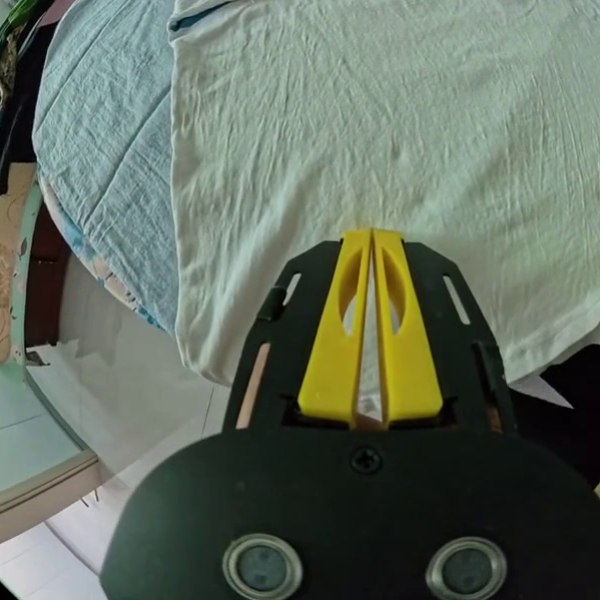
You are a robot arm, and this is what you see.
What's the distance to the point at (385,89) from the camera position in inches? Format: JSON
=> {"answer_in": 6.0}
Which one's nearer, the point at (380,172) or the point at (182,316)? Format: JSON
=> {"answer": "point at (380,172)"}
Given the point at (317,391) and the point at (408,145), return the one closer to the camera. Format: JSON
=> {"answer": "point at (317,391)"}
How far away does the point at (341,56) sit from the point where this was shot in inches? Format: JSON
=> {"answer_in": 6.2}
